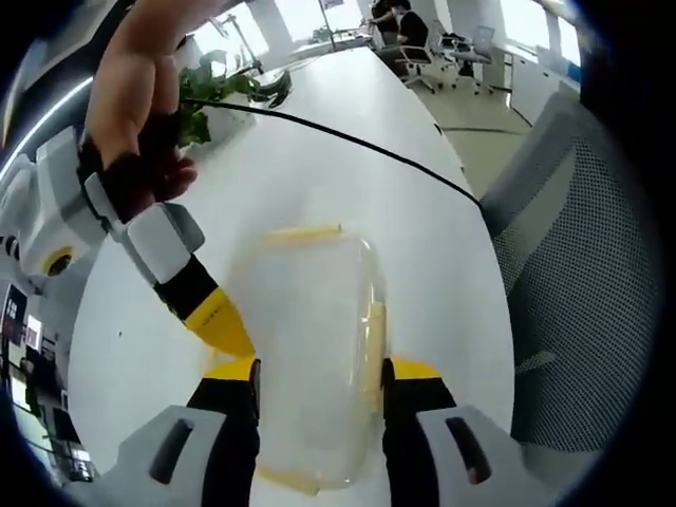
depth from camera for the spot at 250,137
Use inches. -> ~18.7 inches.
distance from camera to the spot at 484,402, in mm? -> ~121 millimetres.
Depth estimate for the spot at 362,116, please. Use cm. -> ~37.8 centimetres.
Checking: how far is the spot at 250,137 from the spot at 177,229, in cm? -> ~49.9 centimetres.
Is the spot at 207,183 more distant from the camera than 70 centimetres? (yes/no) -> No.
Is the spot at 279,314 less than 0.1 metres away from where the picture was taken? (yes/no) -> No.
